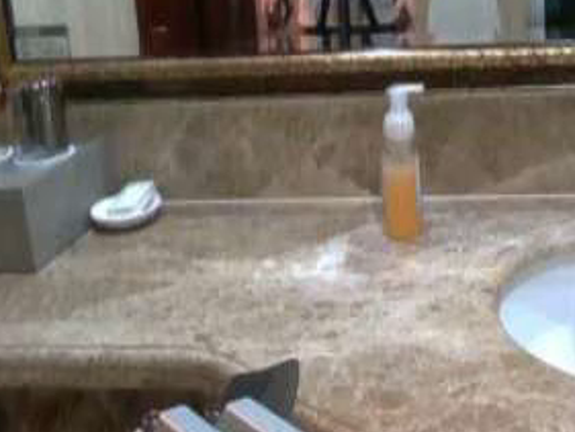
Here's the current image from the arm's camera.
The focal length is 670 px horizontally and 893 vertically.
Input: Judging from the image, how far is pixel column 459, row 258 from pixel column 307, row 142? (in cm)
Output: I'd say 29.8 cm.
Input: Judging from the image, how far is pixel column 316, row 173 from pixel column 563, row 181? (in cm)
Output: I'd say 38.2 cm.
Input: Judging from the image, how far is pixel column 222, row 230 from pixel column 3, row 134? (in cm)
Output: I'd say 48.9 cm.
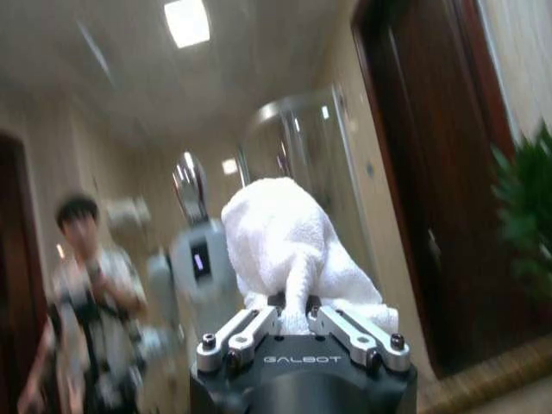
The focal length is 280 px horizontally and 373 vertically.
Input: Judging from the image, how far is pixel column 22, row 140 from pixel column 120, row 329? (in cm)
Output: I'd say 115.7 cm.
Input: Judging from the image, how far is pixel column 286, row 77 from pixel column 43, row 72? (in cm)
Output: I'd say 179.4 cm.
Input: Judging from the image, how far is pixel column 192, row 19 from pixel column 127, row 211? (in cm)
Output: I'd say 113.7 cm.
